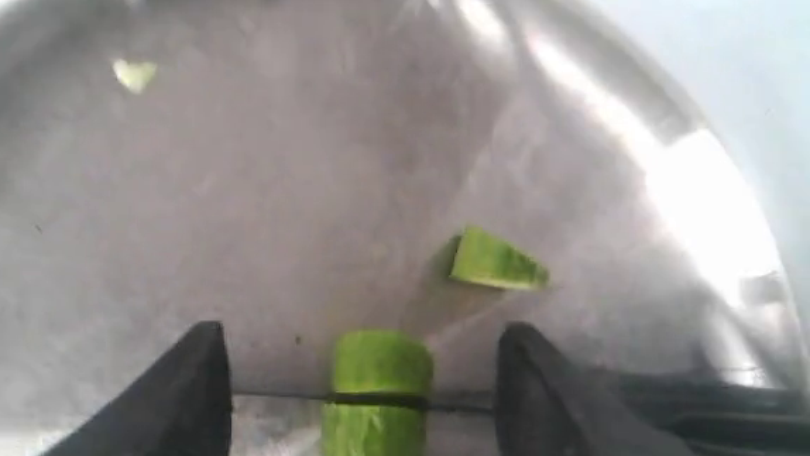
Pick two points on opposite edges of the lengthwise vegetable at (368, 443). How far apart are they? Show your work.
Actual span ≈ 2.4 cm
Endpoints: (322, 441), (423, 447)
Apparent span = √((423 − 322)² + (447 − 441)²) = 101 px
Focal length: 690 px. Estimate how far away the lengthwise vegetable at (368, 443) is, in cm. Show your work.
Distance = focal length × actual span ÷ apparent span = 690 × 2.4 ÷ 101 = 16.4 cm
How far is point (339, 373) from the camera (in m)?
0.173
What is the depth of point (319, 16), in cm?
19.7
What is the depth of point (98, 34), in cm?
18.5
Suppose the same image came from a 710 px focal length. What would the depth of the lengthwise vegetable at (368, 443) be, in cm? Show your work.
Distance = focal length × actual span ÷ apparent span = 710 × 2.4 ÷ 101 = 16.9 cm
